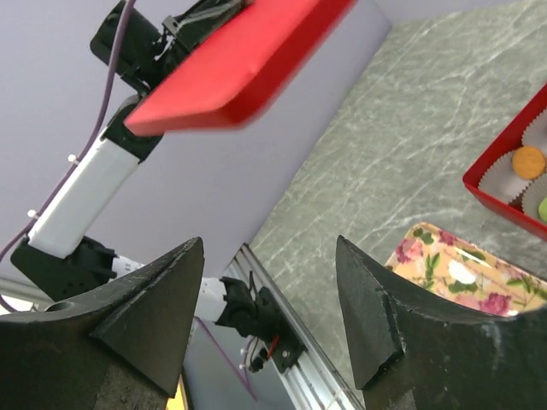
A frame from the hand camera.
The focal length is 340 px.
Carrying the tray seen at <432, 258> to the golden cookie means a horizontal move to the right in the frame.
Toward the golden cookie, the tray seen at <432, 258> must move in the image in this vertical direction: up.
